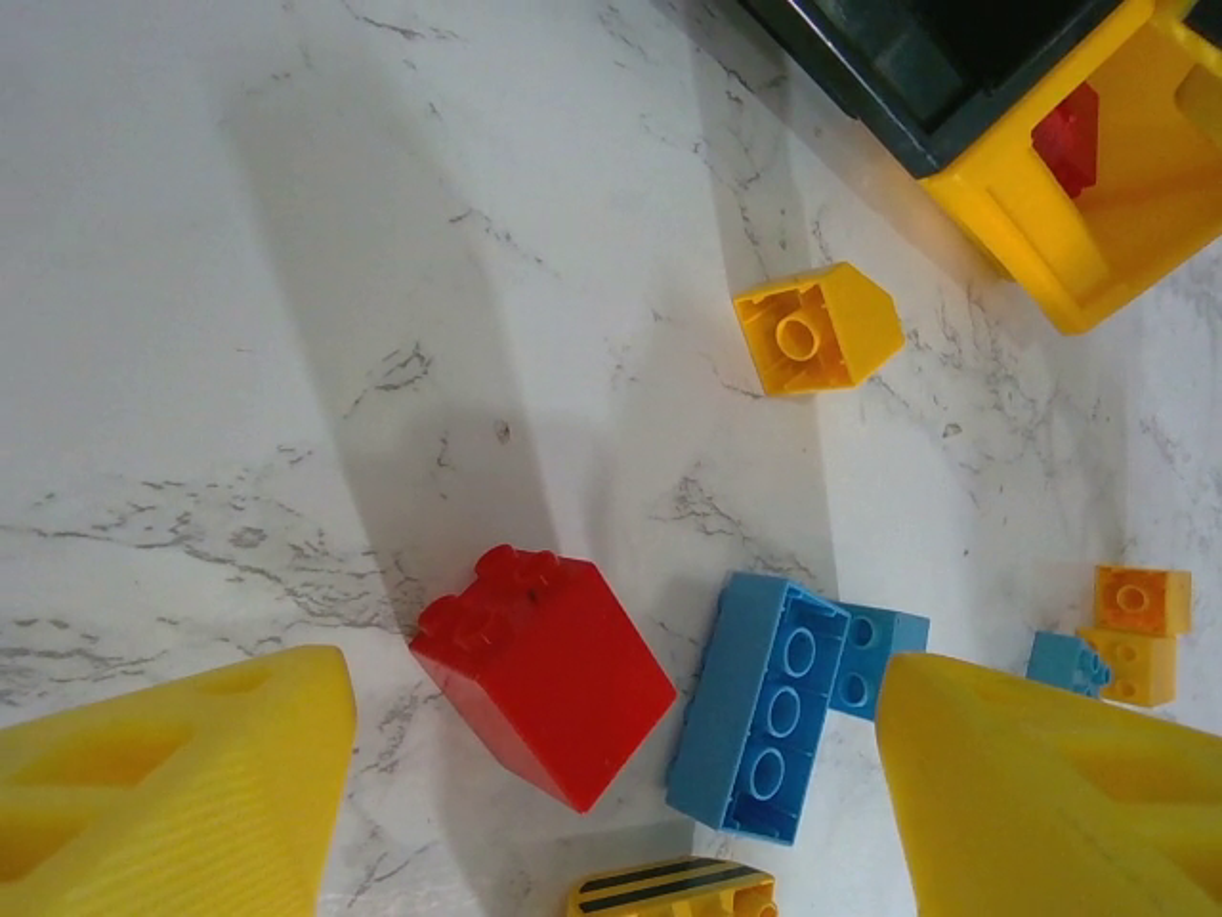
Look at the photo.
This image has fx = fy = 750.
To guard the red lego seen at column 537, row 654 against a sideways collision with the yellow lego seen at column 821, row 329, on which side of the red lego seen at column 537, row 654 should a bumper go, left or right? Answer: right
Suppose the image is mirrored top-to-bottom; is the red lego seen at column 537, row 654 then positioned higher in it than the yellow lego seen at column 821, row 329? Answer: yes
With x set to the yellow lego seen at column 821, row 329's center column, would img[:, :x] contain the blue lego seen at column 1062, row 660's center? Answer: no
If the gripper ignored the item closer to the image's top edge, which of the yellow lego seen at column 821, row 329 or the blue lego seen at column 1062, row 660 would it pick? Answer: the blue lego
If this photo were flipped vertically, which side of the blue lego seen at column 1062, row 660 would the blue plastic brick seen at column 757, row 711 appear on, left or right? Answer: left
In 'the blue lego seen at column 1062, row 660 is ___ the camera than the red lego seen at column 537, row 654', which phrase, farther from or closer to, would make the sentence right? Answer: farther from
